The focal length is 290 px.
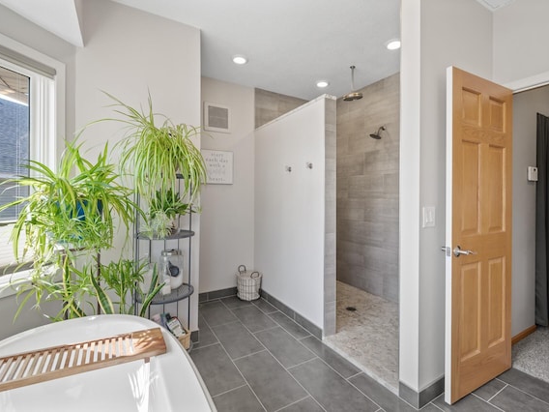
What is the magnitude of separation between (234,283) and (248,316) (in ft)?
2.37

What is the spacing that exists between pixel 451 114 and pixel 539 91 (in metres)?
1.70

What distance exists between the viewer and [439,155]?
1795 millimetres

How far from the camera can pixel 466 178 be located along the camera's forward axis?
175 cm

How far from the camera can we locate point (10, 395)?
2.47 feet

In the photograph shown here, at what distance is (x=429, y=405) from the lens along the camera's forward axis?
1706 millimetres

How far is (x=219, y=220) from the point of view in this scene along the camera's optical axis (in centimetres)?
359

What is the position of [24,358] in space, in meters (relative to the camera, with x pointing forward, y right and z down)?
(0.89, -0.74, 0.45)

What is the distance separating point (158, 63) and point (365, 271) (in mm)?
3165

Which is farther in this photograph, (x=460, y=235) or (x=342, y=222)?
(x=342, y=222)

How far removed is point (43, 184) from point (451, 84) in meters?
2.22

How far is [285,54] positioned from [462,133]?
1891mm

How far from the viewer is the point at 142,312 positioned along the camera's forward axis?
160 cm

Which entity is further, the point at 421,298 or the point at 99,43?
the point at 99,43

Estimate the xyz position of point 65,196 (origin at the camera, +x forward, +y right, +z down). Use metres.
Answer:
(1.35, -0.94, -0.04)

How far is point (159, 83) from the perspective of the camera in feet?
7.72

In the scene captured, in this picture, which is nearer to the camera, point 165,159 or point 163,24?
point 165,159

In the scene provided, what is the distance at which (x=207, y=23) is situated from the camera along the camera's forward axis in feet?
7.91

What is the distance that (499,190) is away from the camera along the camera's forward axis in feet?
6.42

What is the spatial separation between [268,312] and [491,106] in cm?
269

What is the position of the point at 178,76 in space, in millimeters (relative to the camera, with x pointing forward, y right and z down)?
(2429, -790, -1067)

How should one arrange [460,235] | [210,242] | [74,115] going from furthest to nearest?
1. [210,242]
2. [74,115]
3. [460,235]

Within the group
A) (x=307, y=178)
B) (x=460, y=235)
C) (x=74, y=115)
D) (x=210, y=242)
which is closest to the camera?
(x=460, y=235)
